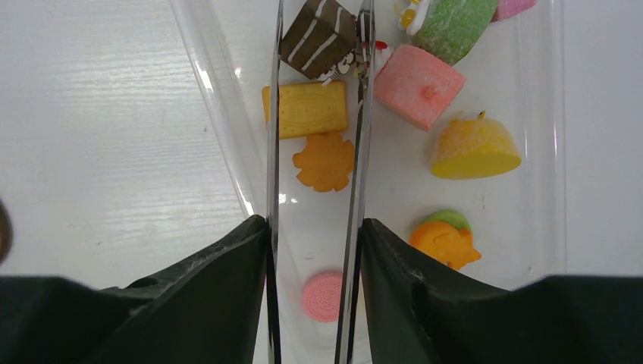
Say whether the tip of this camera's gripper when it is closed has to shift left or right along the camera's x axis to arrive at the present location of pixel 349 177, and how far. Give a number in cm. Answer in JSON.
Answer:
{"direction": "right", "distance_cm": 2.4}

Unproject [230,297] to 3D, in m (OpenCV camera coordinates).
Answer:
(-0.023, 0.030, 0.084)

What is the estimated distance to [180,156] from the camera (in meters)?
0.228

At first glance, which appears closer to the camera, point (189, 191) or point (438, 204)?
point (189, 191)

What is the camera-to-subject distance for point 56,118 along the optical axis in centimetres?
20.9

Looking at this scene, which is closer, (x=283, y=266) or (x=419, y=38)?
(x=419, y=38)

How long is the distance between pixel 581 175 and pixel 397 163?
0.553 ft

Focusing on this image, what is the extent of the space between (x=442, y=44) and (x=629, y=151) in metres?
0.227

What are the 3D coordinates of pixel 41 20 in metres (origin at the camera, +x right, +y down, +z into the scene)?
(-0.165, -0.096, 0.193)

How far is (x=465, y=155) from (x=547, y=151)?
11.6cm

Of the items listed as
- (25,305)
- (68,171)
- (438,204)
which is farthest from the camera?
(438,204)

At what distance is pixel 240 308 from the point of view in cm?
9.5

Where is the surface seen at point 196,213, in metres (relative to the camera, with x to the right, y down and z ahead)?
(-0.090, 0.024, 0.242)

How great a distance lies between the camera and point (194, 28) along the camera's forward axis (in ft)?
0.675

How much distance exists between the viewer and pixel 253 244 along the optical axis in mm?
113

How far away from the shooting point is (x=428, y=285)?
0.227 ft

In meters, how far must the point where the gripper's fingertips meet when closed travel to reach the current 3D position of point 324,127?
0.093

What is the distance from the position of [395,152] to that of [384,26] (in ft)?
0.292

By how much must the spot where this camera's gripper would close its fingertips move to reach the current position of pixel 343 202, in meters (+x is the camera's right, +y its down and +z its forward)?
(0.021, -0.001, 0.106)

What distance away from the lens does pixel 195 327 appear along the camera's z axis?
0.202ft

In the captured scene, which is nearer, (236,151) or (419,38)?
(419,38)

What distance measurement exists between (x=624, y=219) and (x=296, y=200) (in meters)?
0.307

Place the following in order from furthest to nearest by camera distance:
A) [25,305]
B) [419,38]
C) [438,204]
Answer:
[438,204] → [419,38] → [25,305]

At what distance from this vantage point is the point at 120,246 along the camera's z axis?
24.0 cm

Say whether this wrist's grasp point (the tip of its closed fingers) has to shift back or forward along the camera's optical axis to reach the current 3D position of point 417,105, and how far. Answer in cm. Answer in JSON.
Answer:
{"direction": "forward", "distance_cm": 3.4}

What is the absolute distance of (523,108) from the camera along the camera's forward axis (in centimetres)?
25.3

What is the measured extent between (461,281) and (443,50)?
0.153 metres
